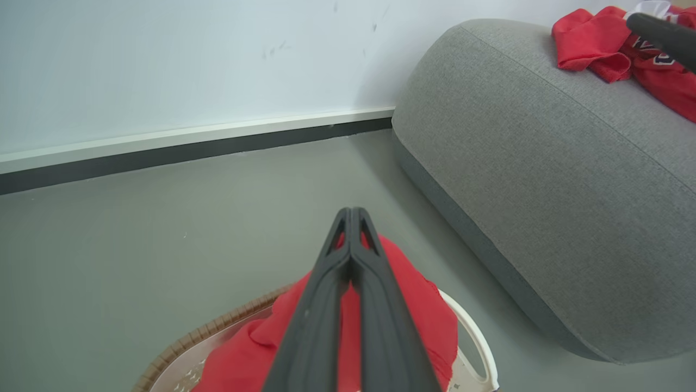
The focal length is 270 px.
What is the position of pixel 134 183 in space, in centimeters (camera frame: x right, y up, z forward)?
(-35.9, 3.9, 42.0)

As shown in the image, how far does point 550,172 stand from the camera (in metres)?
0.33

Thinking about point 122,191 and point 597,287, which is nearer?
point 597,287

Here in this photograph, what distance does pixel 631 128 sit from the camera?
0.926 ft

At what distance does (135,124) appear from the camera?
392mm

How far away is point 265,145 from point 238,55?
18.2cm

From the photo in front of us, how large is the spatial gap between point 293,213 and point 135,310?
0.862 feet

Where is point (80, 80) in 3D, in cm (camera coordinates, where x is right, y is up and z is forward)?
(-35.1, 16.4, 31.5)

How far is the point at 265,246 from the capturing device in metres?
0.42

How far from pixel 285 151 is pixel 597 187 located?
51.5cm

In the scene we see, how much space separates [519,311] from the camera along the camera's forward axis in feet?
1.51

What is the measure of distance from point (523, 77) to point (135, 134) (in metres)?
0.58

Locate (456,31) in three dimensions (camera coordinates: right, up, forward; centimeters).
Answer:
(16.8, 28.1, 41.0)

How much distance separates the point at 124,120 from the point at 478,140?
535mm

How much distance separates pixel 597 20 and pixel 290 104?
1.620 feet

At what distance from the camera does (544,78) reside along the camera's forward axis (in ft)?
1.09

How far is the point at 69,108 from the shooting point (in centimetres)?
32.9

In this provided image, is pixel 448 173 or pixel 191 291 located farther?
pixel 448 173

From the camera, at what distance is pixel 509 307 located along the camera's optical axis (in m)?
0.46

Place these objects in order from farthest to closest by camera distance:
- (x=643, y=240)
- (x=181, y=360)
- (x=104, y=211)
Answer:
(x=104, y=211)
(x=643, y=240)
(x=181, y=360)

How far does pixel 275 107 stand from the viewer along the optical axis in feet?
1.65

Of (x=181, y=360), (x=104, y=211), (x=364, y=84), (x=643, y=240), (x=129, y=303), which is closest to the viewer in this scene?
(x=181, y=360)

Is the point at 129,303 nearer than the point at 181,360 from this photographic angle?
No
